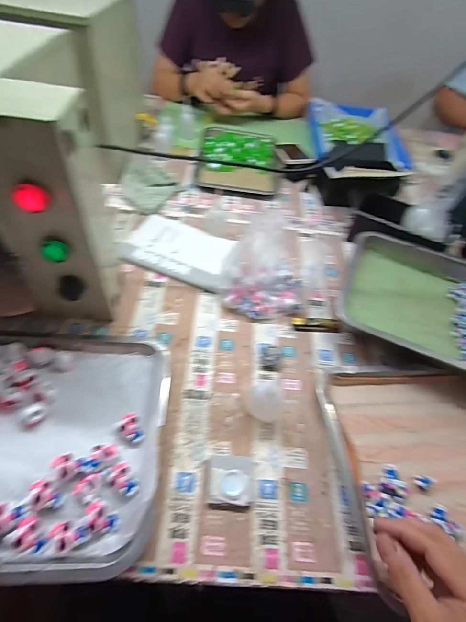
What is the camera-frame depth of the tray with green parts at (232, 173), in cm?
80.7
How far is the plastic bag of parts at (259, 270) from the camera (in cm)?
51.3
